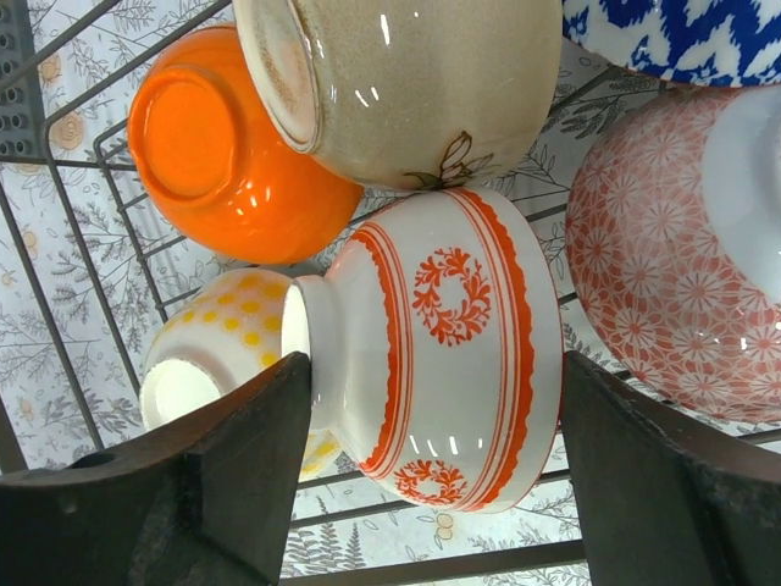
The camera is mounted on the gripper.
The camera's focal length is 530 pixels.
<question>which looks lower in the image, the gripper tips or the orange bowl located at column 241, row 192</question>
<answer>the gripper tips</answer>
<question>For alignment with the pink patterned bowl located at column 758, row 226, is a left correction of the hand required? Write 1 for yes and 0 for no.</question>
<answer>0</answer>
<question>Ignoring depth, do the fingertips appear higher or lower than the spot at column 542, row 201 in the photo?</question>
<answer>lower</answer>
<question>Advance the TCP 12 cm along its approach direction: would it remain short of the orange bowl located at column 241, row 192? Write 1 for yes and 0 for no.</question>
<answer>0</answer>
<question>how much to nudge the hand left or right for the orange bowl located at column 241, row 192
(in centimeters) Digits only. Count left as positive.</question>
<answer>8.1</answer>
